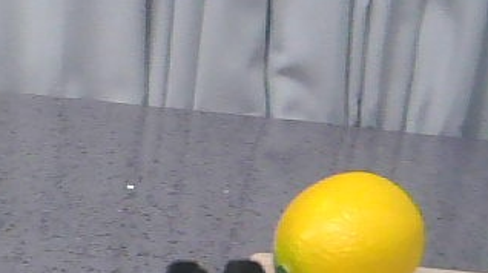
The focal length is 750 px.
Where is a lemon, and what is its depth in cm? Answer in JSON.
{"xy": [350, 233], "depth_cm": 36.8}
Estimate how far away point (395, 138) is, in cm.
75.3
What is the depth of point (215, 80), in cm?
74.5
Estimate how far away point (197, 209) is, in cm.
53.3
